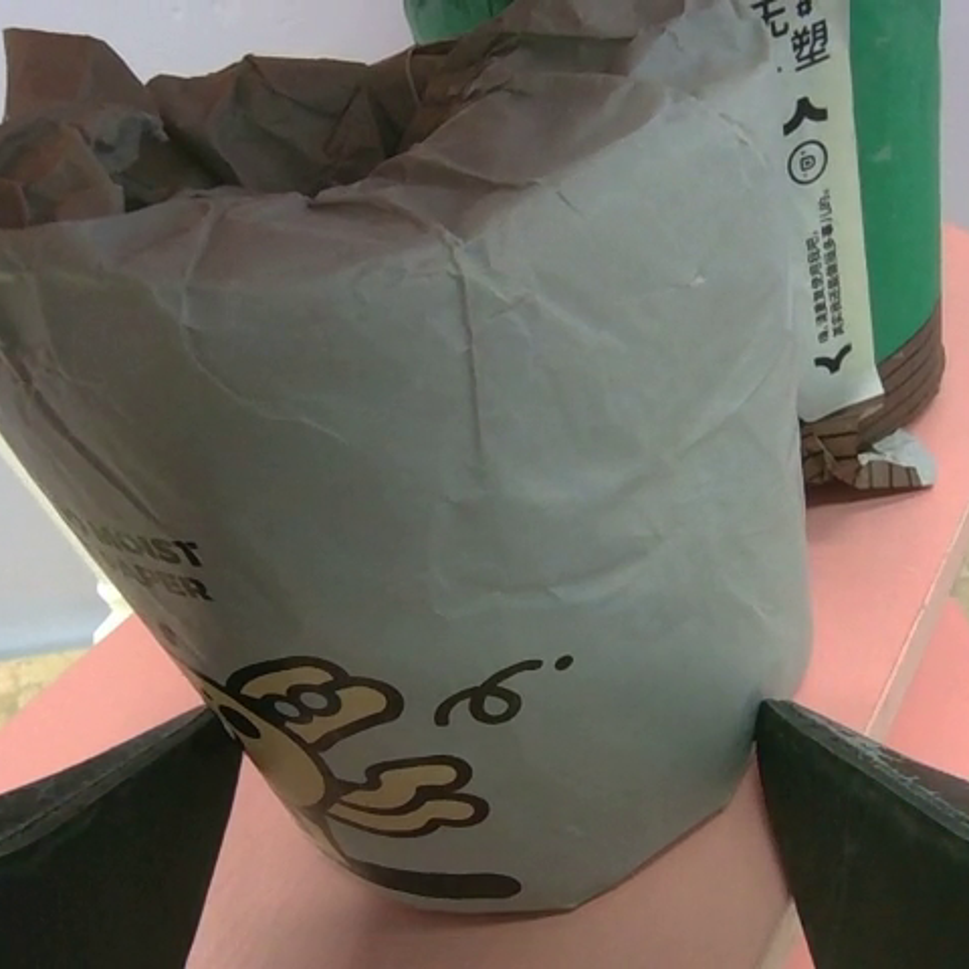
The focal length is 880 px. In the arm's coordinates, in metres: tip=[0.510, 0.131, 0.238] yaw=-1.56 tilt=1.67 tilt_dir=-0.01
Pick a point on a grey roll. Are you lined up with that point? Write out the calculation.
Grey roll: pixel (406, 465)
Spot straight below the gripper: below the picture
Error right in the picture ≈ 0.010 m
Error up in the picture ≈ -0.027 m, ignoring height (the point only appears above the landing spot because of the viewpoint)
Picture right, in the arm's axes = (cos(yaw), sin(yaw)) = (cos(-1.56), sin(-1.56)) = (0.011, -1.000)
Picture up, in the arm's axes = (-sin(yaw), cos(yaw)) = (1.000, 0.011)
Move = error right × picture right + error up × picture up = 0.010 × (0.011, -1.000) + (-0.027) × (1.000, 0.011) = (-0.027, -0.010) m
Target = tip + move = (0.510, 0.131) + (-0.027, -0.010) = (0.483, 0.121) m
Length of the move = √((-0.027)² + (-0.010)²) = 0.029 m
Lined up (within 0.02 m)? 0.029 ≥ 0.02, so no
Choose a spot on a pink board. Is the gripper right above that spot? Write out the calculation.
Pink board: pixel (953, 404)
Spot straight below the gripper: below the picture
Error right in the picture ≈ 0.110 m
Error up in the picture ≈ 0.090 m
Picture right, in the arm's axes = (cos(yaw), sin(yaw)) = (cos(-1.56), sin(-1.56)) = (0.011, -1.000)
Picture up, in the arm's axes = (-sin(yaw), cos(yaw)) = (1.000, 0.011)
Move = error right × picture right + error up × picture up = 0.110 × (0.011, -1.000) + 0.090 × (1.000, 0.011) = (0.091, -0.109) m
Target = tip + move = (0.510, 0.131) + (0.091, -0.109) = (0.601, 0.022) m
Length of the move = √(0.091² + (-0.109)²) = 0.142 m
Lined up (within 0.02 m)? 0.142 ≥ 0.02, so no
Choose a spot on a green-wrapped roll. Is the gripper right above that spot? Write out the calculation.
Green-wrapped roll: pixel (873, 182)
Spot straight below the gripper: below the picture
Error right in the picture ≈ 0.088 m
Error up in the picture ≈ 0.077 m
Picture right, in the arm's axes = (cos(yaw), sin(yaw)) = (cos(-1.56), sin(-1.56)) = (0.011, -1.000)
Picture up, in the arm's axes = (-sin(yaw), cos(yaw)) = (1.000, 0.011)
Move = error right × picture right + error up × picture up = 0.088 × (0.011, -1.000) + 0.077 × (1.000, 0.011) = (0.078, -0.087) m
Target = tip + move = (0.510, 0.131) + (0.078, -0.087) = (0.588, 0.044) m
Length of the move = √(0.078² + (-0.087)²) = 0.117 m
Lined up (within 0.02 m)? 0.117 ≥ 0.02, so no
